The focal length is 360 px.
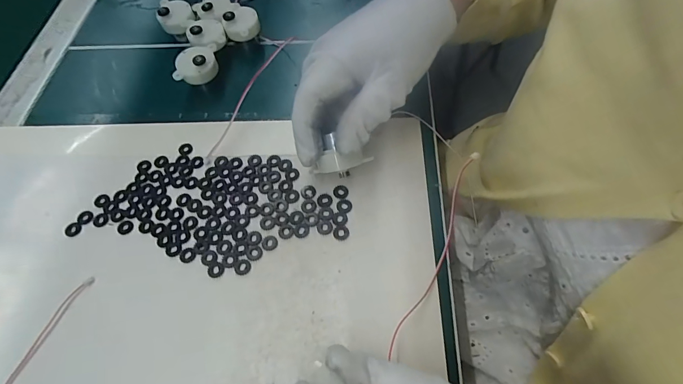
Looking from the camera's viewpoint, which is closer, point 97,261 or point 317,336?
point 317,336

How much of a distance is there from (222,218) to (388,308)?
0.424 feet

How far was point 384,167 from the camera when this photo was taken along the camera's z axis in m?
0.268

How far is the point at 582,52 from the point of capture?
18.9 cm

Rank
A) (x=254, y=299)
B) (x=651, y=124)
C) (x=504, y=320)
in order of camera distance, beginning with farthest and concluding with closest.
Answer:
(x=504, y=320) > (x=254, y=299) > (x=651, y=124)

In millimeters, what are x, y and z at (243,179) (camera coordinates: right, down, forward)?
(-74, -10, 271)

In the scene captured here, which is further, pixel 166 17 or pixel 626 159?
pixel 166 17

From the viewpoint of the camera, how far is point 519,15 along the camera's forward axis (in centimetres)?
31.8

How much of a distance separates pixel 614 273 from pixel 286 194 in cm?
19.9

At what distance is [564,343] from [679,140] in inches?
5.64

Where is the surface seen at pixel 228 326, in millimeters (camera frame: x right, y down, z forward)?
(-69, 82, 221)

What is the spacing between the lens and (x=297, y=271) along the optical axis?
0.774 feet

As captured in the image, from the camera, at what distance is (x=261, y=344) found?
216mm

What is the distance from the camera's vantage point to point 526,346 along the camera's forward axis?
305 millimetres

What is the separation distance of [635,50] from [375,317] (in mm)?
190

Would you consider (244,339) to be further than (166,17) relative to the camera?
No

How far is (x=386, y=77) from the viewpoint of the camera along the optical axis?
9.03 inches

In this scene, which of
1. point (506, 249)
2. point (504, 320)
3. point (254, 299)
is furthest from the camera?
point (504, 320)

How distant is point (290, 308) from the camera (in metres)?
0.225

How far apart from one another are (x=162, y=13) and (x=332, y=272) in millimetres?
281

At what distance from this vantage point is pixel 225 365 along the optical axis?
0.211 metres

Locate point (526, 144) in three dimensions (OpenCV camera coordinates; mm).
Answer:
(115, -29, 224)

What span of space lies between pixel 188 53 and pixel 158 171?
10.4cm
